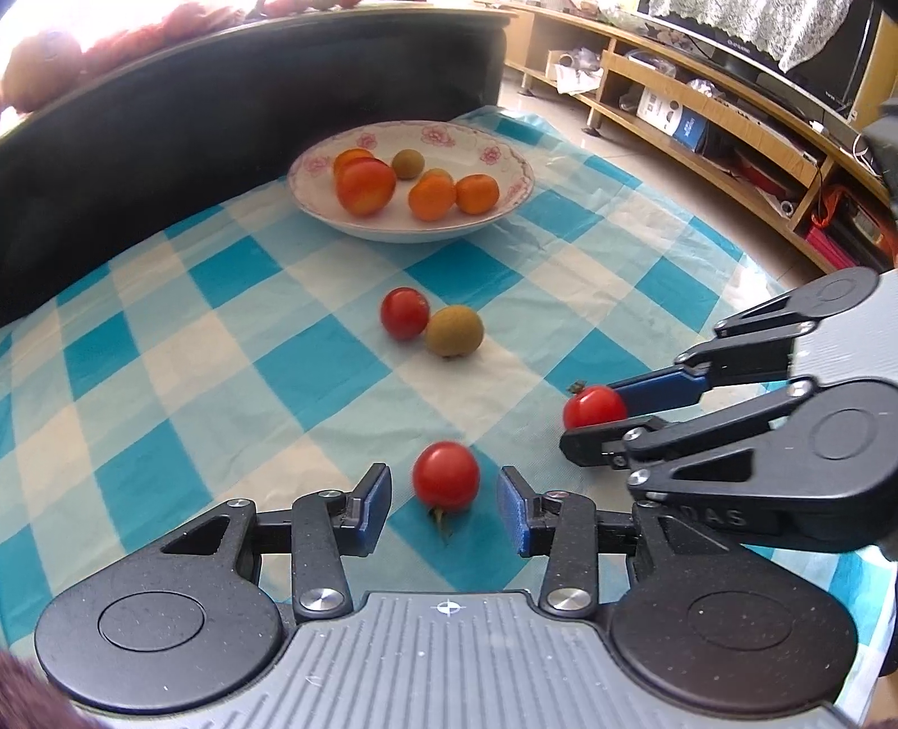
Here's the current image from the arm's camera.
Input: In terms of distance from the camera, is the white floral bowl at (463, 150) closer or farther than the red cherry tomato at (447, 471)?
Output: farther
Input: Where is the tan fruit at (453, 332) relative to the red fruit at (596, 403) in the image, left or right?
Output: left
Input: To drag the tan fruit at (453, 332) across to the red cherry tomato at (447, 471), does it go up or down in the image?
Output: down
Input: right or left: where does the tan fruit at (453, 332) have to go to get to the blue checked cloth at (225, 360)?
Output: left
Input: The red cherry tomato at (447, 471) doesn't move. Which way, right or left, does the red fruit at (596, 403) need to travel in the image to reach it?
Output: left
